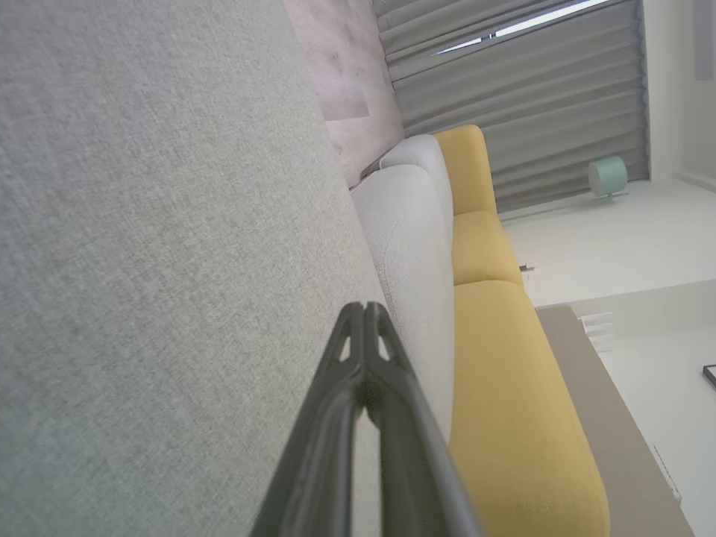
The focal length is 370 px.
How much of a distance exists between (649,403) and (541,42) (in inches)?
112.55

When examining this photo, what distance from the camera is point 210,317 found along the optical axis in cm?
16.6

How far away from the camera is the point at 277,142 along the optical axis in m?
0.26

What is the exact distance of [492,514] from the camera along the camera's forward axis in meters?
0.75

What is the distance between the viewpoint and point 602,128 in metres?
3.09

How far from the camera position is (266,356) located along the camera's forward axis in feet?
0.64

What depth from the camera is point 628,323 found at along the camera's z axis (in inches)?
70.88

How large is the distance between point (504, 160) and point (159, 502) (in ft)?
12.12

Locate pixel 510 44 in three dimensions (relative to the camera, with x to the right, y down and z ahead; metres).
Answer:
(1.260, -1.854, 3.015)

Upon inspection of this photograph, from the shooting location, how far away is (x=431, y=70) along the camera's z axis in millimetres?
3219

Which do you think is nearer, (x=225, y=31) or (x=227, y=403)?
(x=227, y=403)

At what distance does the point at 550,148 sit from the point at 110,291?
374.8 centimetres

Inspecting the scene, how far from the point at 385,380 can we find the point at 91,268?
0.11 m

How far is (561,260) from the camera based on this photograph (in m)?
2.28

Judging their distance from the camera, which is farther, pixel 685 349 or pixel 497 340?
pixel 685 349

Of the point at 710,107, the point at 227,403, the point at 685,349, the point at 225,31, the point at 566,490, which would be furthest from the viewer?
the point at 710,107

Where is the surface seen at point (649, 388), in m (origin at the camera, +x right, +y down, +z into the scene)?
(1.275, 0.524, 1.516)

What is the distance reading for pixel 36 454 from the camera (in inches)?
3.89

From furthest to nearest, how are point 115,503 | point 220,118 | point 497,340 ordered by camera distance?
point 497,340, point 220,118, point 115,503

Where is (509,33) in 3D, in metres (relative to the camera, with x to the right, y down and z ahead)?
(1.237, -1.930, 2.987)

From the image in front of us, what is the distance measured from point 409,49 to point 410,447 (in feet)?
12.12

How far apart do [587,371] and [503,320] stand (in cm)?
42.4

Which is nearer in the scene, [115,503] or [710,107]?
[115,503]
